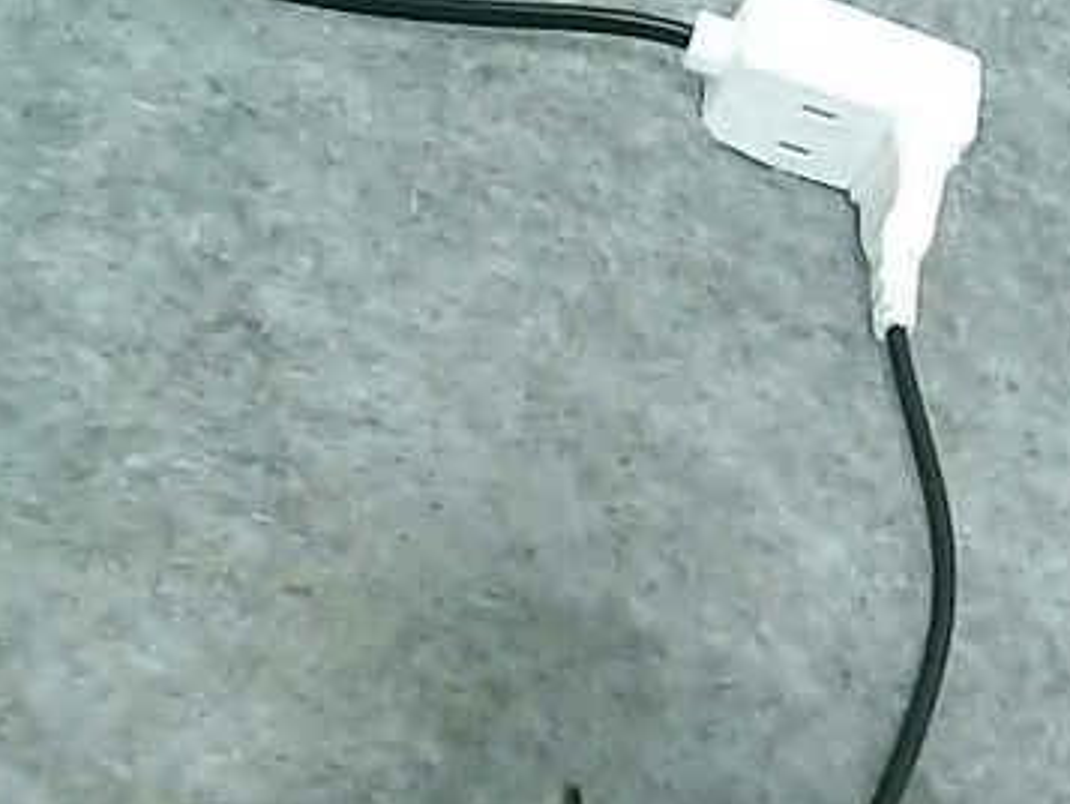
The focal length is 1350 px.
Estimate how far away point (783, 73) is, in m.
0.25
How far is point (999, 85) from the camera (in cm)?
31.9
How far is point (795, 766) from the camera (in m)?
0.21
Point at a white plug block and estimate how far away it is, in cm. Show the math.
Pixel: (834, 94)
Opposite edges: (706, 120), (943, 195)
Apparent size = sqrt((943 - 706)**2 + (195 - 120)**2) = 249 px
Real size ~ 4.9 cm
Distance from the camera = focal length * real size / apparent size = 1350 * 4.9 / 249 = 26.6 cm
